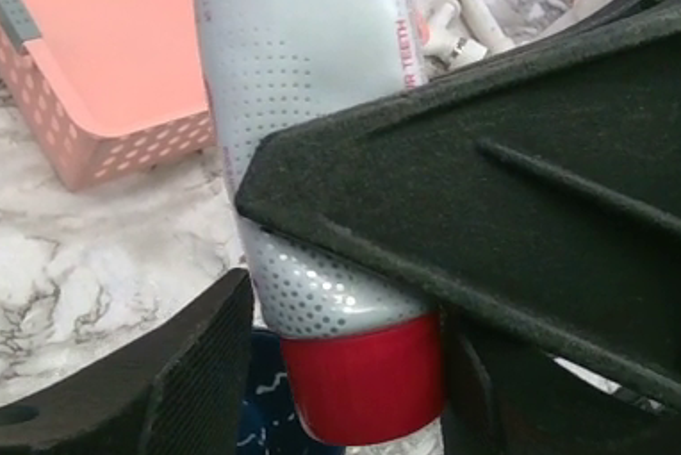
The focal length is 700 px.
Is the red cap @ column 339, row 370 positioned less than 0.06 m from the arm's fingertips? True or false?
True.
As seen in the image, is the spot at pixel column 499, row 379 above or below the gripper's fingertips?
Below.
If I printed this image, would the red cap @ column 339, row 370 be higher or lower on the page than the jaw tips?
Lower.
